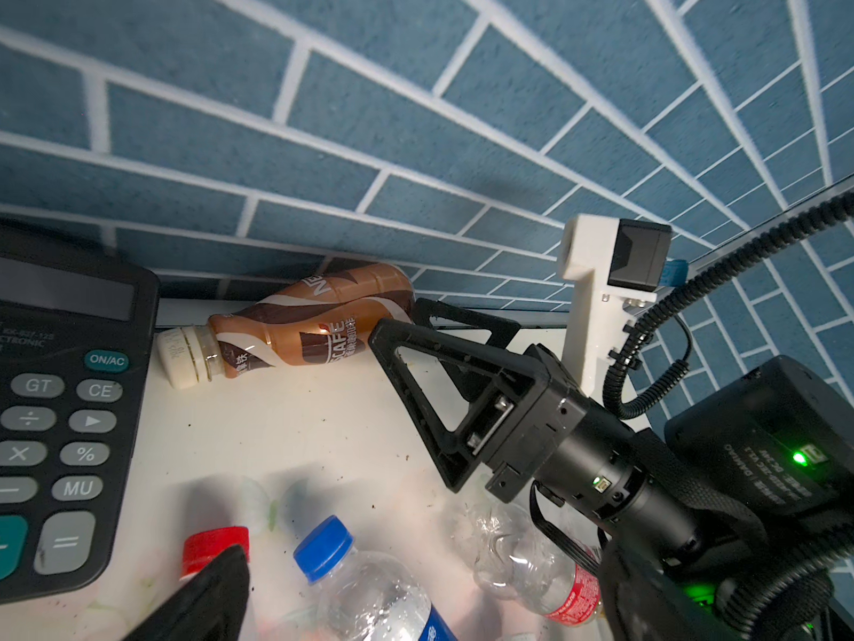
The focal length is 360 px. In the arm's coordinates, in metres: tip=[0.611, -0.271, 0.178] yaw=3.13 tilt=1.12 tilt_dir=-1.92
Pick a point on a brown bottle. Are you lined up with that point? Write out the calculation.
Brown bottle: pixel (309, 326)
Going straight down, the gripper lands at: (256, 575)
Offset right in the picture ≈ -0.010 m (measured in the arm's xy plane; from this camera angle, the point appears right of the landing spot)
Offset up in the picture ≈ 0.127 m
Picture right, in the arm's axes = (cos(yaw), sin(yaw)) = (cos(3.13), sin(3.13)) = (-1.000, 0.012)
Picture up, in the arm's axes = (-sin(yaw), cos(yaw)) = (-0.012, -1.000)
Move = offset right * picture right + offset up * picture up = -0.010 * (-1.000, 0.012) + 0.127 * (-0.012, -1.000) = (0.008, -0.127) m
Target = tip + move = (0.611, -0.271) + (0.008, -0.127) = (0.619, -0.398) m
Length of the move = sqrt(0.008^2 + (-0.127)^2) = 0.127 m
Lined up (within 0.02 m)? 0.127 >= 0.02, so no
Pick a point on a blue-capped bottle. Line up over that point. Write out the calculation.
Blue-capped bottle: pixel (373, 602)
Going straight down, the gripper lands at: (256, 575)
Offset right in the picture ≈ 0.057 m
Offset up in the picture ≈ -0.012 m
Picture right, in the arm's axes = (cos(yaw), sin(yaw)) = (cos(3.13), sin(3.13)) = (-1.000, 0.012)
Picture up, in the arm's axes = (-sin(yaw), cos(yaw)) = (-0.012, -1.000)
Move = offset right * picture right + offset up * picture up = 0.057 * (-1.000, 0.012) + (-0.012) * (-0.012, -1.000) = (-0.057, 0.013) m
Target = tip + move = (0.611, -0.271) + (-0.057, 0.013) = (0.554, -0.258) m
Length of the move = sqrt((-0.057)^2 + 0.013^2) = 0.058 m
Lined up to begin with (within 0.02 m)? 0.058 >= 0.02, so no
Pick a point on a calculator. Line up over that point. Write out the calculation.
Calculator: pixel (39, 312)
Going straight down, the gripper lands at: (256, 575)
Offset right in the picture ≈ -0.131 m
Offset up in the picture ≈ 0.101 m
Picture right, in the arm's axes = (cos(yaw), sin(yaw)) = (cos(3.13), sin(3.13)) = (-1.000, 0.012)
Picture up, in the arm's axes = (-sin(yaw), cos(yaw)) = (-0.012, -1.000)
Move = offset right * picture right + offset up * picture up = -0.131 * (-1.000, 0.012) + 0.101 * (-0.012, -1.000) = (0.130, -0.103) m
Target = tip + move = (0.611, -0.271) + (0.130, -0.103) = (0.741, -0.374) m
Length of the move = sqrt(0.130^2 + (-0.103)^2) = 0.166 m
Lined up to begin with (within 0.02 m)? 0.166 >= 0.02, so no
